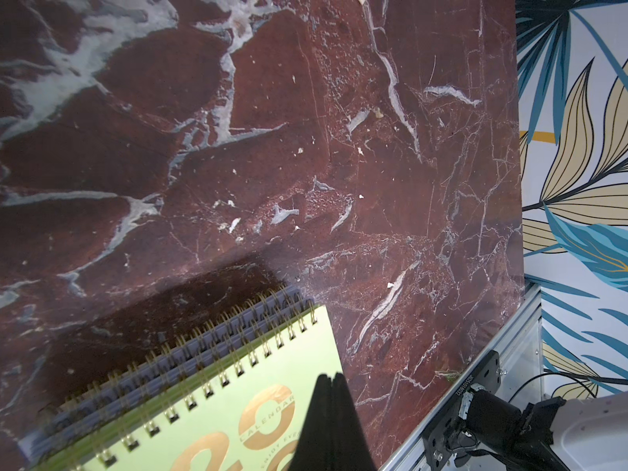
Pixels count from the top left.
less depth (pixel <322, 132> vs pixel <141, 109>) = Pixel <141, 109>.
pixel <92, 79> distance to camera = 15.0 cm.
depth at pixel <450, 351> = 36.9 cm.
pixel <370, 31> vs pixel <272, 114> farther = Pixel <370, 31>.
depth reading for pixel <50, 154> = 14.5 cm.
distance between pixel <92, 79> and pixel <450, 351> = 45.0 cm.
